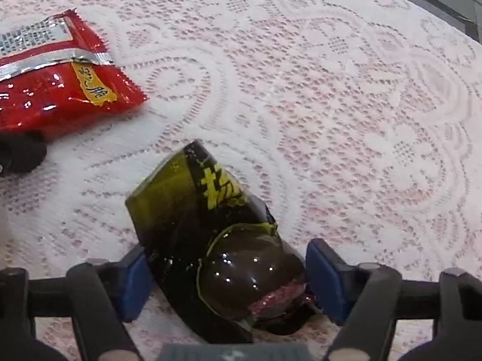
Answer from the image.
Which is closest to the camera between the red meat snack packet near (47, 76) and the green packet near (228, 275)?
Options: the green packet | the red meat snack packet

the green packet

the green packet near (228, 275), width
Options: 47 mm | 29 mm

47 mm

